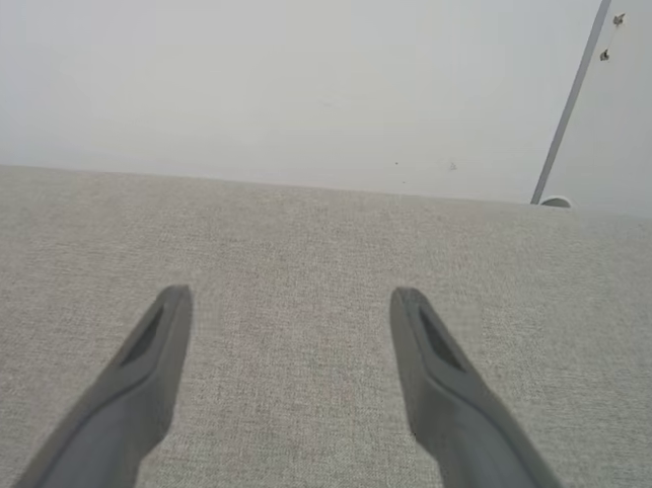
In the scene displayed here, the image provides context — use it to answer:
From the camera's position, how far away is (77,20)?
498 millimetres

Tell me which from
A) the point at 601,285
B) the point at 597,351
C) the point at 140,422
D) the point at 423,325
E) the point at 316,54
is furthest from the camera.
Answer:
the point at 316,54

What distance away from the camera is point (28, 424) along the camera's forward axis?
19.0 centimetres

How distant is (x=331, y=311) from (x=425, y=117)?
0.352 m

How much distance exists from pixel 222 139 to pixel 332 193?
0.216m

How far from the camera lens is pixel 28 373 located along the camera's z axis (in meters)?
0.210

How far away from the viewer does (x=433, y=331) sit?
0.095m

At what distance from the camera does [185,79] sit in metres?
0.531

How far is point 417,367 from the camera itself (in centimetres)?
9.0

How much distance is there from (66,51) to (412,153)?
39.2cm

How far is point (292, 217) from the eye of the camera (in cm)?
35.4

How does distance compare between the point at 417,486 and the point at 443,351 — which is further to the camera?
the point at 417,486

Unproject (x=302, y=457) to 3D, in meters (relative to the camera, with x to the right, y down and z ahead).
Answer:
(-0.009, 0.084, 0.193)

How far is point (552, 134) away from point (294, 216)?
1.153 feet

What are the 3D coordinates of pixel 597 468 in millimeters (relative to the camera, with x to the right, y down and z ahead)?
(109, 91, 206)

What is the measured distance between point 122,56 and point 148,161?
0.120 m

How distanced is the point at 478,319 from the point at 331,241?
0.102 m

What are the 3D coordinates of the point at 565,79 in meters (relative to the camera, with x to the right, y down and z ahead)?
(0.243, -0.168, 0.530)

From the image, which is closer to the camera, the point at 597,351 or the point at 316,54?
the point at 597,351

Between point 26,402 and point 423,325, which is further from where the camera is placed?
point 26,402

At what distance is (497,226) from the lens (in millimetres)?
373

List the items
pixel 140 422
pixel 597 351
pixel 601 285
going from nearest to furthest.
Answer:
pixel 140 422, pixel 597 351, pixel 601 285

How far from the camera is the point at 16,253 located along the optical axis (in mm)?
280
